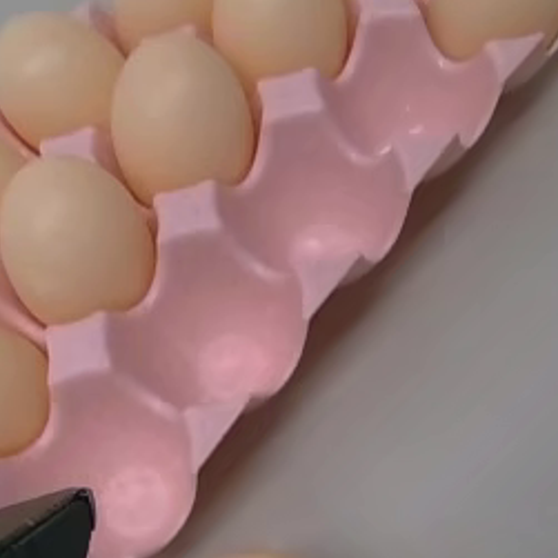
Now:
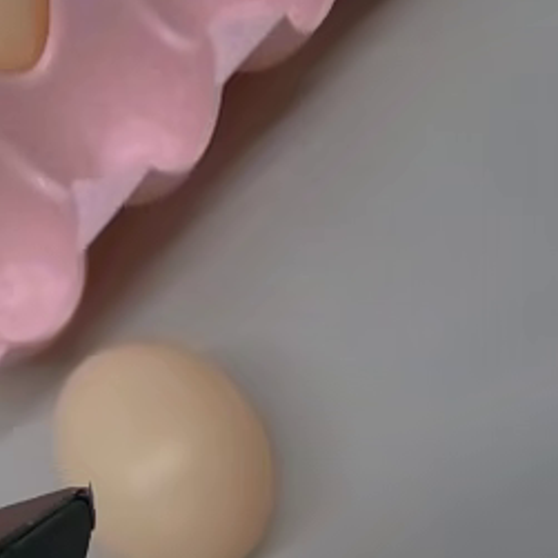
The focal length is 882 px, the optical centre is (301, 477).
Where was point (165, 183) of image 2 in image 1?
[261, 399]
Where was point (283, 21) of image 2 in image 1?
[360, 258]
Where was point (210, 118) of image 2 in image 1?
[298, 344]
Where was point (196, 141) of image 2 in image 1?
[287, 363]
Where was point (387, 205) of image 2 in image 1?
[455, 402]
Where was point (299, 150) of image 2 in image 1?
[373, 354]
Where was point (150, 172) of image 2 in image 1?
[251, 397]
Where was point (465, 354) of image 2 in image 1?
[534, 538]
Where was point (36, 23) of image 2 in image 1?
[146, 266]
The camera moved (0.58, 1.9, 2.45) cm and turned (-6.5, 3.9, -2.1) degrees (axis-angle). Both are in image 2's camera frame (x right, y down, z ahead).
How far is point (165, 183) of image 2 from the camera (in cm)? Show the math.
In image 1: (261, 399)
Lens distortion: small
Corrected for the turn = (261, 399) rotated by (6.5, -3.9, 2.1) degrees = (204, 293)
Shift in y = 293 − 183 = 110 px
Pixels from centre = 293 − 477 = -184 px
Depth = (focal length × move down − pixels from centre × move ahead) ÷ shift = (882 × 1.9 − (-184) × 2.45) ÷ 110 = (1675.8 − (-450.8)) ÷ 110 = 2126.6 ÷ 110 = 19.3 cm
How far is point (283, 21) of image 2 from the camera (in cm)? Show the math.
In image 1: (360, 258)
Lens distortion: too large to triangulate
Depth ≈ 18.2 cm
